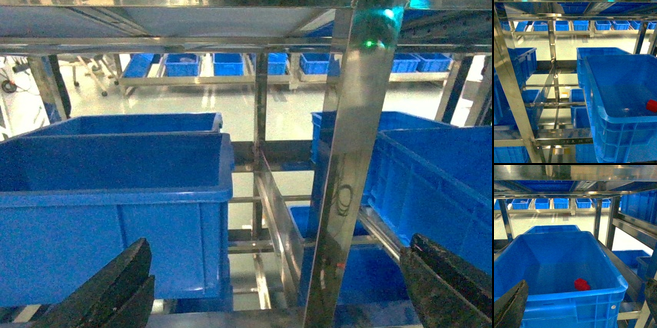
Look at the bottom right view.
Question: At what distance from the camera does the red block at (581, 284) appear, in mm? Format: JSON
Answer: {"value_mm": 514}

